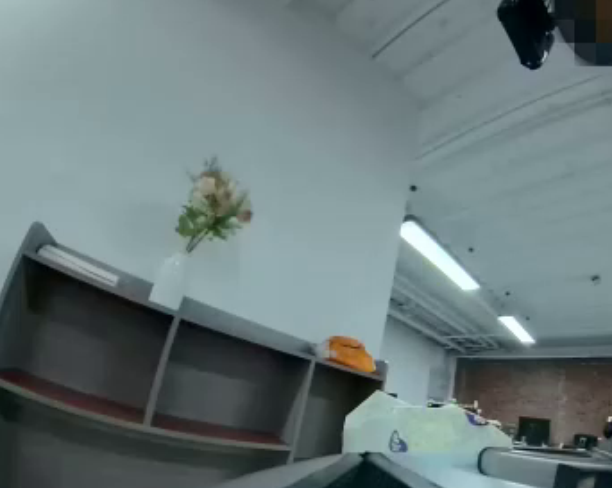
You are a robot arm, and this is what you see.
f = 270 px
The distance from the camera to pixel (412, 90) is 1.62 m.
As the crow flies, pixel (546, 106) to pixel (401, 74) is 0.93 m.
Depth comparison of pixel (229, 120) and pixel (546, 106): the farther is pixel (546, 106).
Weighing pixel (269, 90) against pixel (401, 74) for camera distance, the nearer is pixel (269, 90).
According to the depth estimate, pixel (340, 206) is 0.99 m from the camera.
